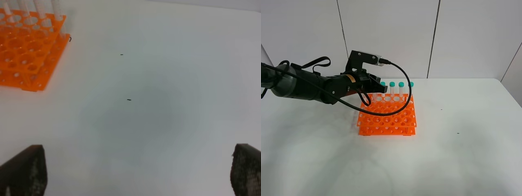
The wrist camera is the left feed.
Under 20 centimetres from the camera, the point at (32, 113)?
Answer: No
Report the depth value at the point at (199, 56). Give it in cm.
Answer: Roughly 53.9 centimetres from the viewpoint.
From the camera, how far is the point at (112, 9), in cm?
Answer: Roughly 64.4 centimetres.
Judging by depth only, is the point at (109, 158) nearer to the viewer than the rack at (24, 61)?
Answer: Yes
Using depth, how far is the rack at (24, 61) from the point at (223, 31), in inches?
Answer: Straight line: 17.5 inches.
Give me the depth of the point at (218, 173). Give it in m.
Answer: 0.376 metres from the camera.
